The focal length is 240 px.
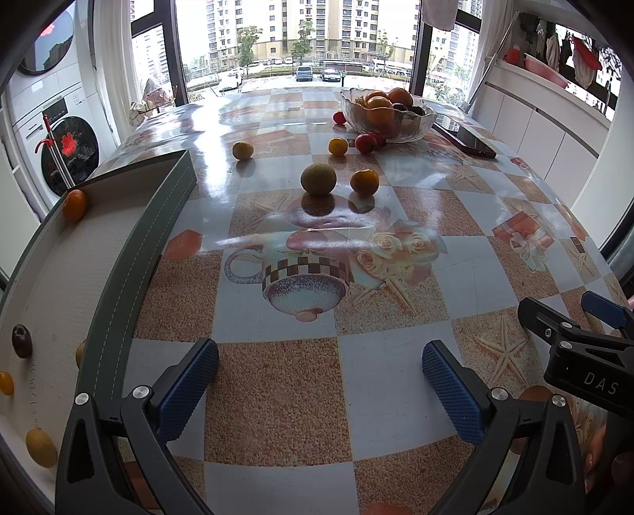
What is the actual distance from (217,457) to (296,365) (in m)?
0.060

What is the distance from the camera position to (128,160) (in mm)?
267

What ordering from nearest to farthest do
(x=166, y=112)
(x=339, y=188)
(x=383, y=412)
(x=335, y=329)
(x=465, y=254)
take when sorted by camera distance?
(x=383, y=412) < (x=335, y=329) < (x=465, y=254) < (x=339, y=188) < (x=166, y=112)

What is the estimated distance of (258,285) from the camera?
13.6cm

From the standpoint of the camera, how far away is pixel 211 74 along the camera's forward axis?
1.896 metres

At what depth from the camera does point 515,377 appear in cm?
9.8

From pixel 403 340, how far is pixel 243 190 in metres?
0.168

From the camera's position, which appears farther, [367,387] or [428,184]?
[428,184]

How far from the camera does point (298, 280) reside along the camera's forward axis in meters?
0.138

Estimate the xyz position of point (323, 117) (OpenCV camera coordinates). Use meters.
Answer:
(0.006, -0.230, 0.313)

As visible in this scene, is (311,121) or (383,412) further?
(311,121)

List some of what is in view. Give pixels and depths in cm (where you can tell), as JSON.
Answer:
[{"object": "orange tangerine", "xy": [365, 181], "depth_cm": 17.6}, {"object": "glass bowl", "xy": [390, 114]}, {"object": "greenish citrus", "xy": [319, 179], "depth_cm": 17.3}]

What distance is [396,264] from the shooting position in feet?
0.479

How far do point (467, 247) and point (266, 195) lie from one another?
161 mm

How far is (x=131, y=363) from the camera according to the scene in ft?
0.330

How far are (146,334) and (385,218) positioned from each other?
17.7 centimetres

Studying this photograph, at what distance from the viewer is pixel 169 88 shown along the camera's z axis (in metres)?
1.056

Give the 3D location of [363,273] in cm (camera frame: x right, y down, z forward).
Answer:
(2.6, 0.1, 14.2)
